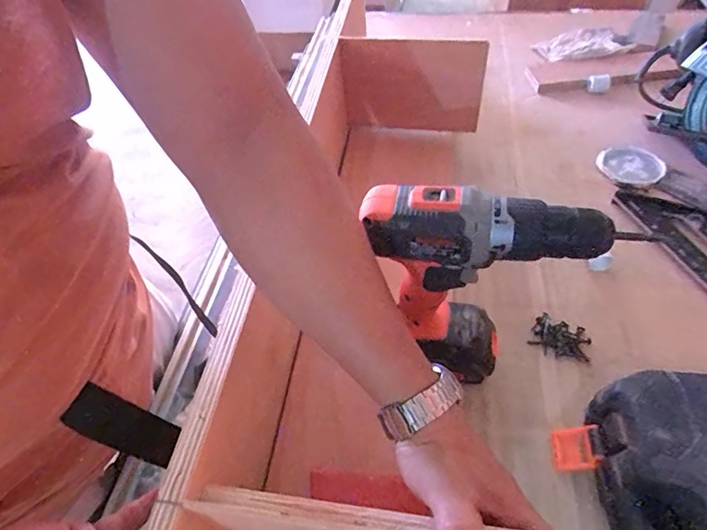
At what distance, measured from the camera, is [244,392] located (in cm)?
49.8

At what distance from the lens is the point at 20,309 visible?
21.6 cm

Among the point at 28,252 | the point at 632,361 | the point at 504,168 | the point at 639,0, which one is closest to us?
the point at 28,252

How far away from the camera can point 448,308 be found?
0.47 meters

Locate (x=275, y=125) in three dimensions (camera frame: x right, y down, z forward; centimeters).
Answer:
(-4.8, -8.6, 28.3)

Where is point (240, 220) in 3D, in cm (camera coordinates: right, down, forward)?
(-7.6, -3.0, 30.8)

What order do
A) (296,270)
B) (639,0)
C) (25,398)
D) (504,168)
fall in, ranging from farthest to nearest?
(639,0) → (504,168) → (296,270) → (25,398)

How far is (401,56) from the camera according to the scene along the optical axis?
2.303ft

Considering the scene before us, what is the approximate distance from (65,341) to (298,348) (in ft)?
0.87

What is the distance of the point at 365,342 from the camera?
316mm

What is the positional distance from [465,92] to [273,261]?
0.53 m

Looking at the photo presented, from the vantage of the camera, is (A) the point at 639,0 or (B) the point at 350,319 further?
(A) the point at 639,0

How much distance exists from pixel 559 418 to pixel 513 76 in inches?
28.09

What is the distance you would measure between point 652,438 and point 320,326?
0.29 meters

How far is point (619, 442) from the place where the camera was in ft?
1.26

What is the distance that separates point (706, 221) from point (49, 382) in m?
0.71

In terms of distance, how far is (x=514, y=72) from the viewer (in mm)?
920

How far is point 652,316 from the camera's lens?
1.717 feet

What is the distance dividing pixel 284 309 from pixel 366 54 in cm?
53.6

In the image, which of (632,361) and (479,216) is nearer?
(479,216)

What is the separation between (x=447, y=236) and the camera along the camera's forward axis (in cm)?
34.4

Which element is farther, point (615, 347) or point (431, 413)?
point (615, 347)

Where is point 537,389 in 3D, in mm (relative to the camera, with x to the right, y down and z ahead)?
(201, 137, 496)
